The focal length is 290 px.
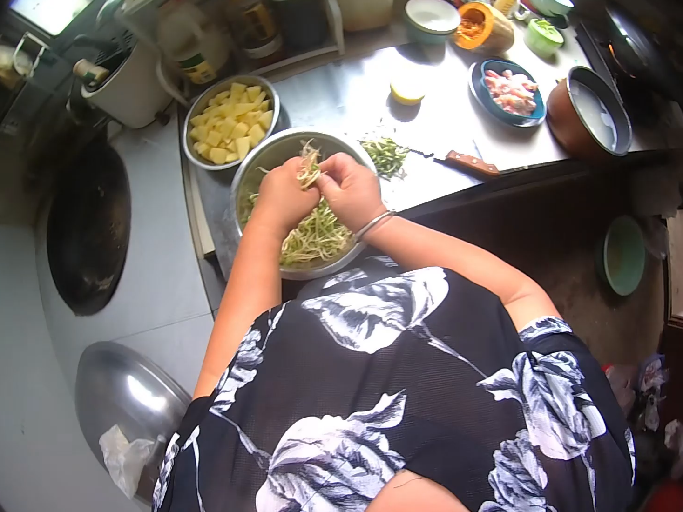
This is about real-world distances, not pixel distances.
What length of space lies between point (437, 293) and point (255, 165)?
1.243 ft

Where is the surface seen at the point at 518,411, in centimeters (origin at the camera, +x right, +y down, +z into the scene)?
(11.2, 9.9, 13.7)

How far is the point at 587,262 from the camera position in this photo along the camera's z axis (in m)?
1.149

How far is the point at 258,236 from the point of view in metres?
0.316

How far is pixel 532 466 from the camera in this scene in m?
0.103

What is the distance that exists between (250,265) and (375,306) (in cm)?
14.7

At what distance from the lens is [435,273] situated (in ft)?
0.884

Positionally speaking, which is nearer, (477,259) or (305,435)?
(305,435)

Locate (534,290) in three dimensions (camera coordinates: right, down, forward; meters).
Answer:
(0.221, 0.038, 0.274)

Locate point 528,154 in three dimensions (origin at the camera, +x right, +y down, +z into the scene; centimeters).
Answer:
(41.3, -23.3, 51.3)

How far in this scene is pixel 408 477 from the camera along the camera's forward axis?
0.127 meters

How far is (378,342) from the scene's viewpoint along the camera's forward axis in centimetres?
21.8

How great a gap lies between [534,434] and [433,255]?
0.231 m

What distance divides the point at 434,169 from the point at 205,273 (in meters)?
0.510

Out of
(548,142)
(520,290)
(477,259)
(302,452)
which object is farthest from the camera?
(548,142)

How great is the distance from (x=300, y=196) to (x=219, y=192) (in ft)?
1.018

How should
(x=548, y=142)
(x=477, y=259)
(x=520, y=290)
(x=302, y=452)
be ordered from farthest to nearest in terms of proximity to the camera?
(x=548, y=142) > (x=477, y=259) > (x=520, y=290) > (x=302, y=452)

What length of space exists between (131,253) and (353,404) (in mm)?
600

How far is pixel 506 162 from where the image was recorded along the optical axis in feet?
1.673

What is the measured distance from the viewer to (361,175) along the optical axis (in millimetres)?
340

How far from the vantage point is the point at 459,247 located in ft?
1.081

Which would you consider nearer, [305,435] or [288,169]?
[305,435]

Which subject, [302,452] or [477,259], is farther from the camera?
[477,259]
